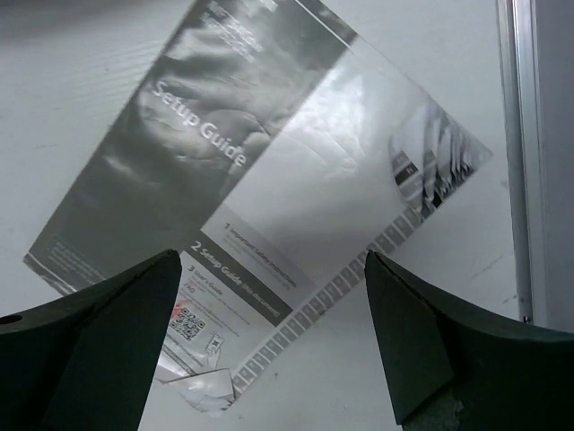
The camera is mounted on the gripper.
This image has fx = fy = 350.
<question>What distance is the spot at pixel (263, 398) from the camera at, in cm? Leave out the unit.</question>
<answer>27.6</answer>
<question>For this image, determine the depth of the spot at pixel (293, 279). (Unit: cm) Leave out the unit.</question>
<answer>23.4</answer>
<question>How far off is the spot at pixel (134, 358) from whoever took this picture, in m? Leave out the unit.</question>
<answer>0.105</answer>
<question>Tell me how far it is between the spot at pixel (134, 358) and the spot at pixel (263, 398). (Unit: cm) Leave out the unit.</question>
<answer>19.8</answer>
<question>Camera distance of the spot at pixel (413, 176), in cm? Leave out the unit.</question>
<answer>20.2</answer>
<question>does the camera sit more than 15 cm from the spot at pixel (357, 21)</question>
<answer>yes</answer>
